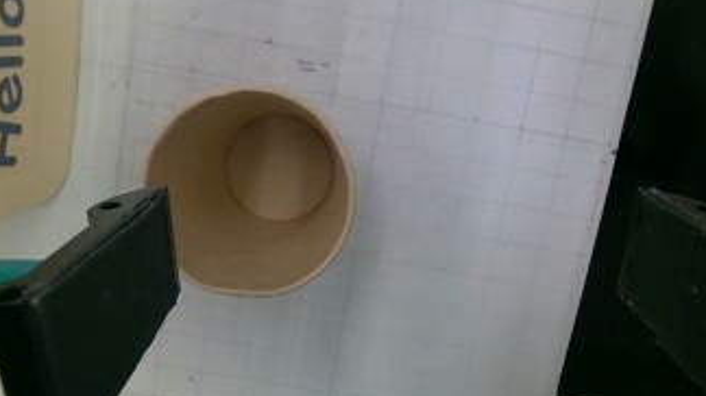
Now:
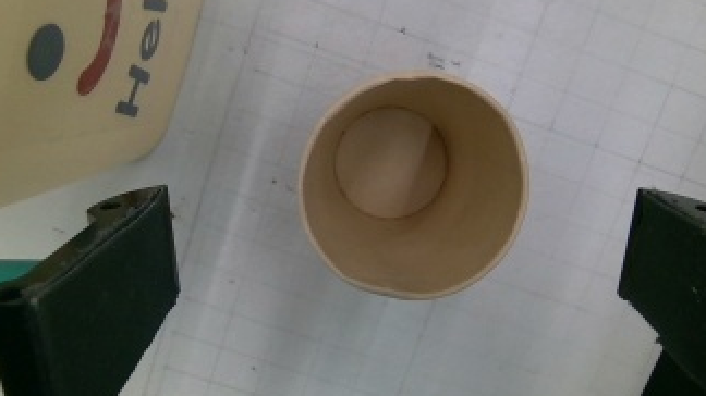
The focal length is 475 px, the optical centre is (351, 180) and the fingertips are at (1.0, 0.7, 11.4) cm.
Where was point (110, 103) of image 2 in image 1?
out of view
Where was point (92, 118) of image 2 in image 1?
out of view
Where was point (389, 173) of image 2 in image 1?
[280, 178]
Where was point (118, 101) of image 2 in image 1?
out of view
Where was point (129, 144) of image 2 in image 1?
[22, 190]
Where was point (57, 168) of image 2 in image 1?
out of view
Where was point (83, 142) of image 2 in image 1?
out of view
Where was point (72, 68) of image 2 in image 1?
out of view
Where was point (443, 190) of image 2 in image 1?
[333, 184]
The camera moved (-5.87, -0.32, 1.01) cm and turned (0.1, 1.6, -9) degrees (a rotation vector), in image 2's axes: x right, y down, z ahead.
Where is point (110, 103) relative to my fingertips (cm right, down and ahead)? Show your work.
Match in image 1: out of view, so can't triangulate
Depth by eye ≈ 15.2 cm
Right of the camera = (x - centre x) * depth / focal length = (110 - 351) * 15.2 / 475 = -7.7 cm
Down from the camera = (y - centre y) * depth / focal length = (103 - 180) * 15.2 / 475 = -2.5 cm
From the fingertips = (right, down, depth) - fingertips = (-7.7, -2.5, 15.2) - (1.0, 0.7, 11.4) = (-8.7, -3.2, 3.8) cm
Between the fingers? no
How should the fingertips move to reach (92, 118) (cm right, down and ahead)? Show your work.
Match in image 1: out of view, so can't triangulate
Depth by eye ≈ 14.6 cm
Right of the camera = (x - centre x) * depth / focal length = (92 - 351) * 14.6 / 475 = -8.0 cm
Down from the camera = (y - centre y) * depth / focal length = (118 - 180) * 14.6 / 475 = -1.9 cm
From the fingertips = (right, down, depth) - fingertips = (-8.0, -1.9, 14.6) - (1.0, 0.7, 11.4) = (-9.0, -2.6, 3.2) cm
Between the fingers? no
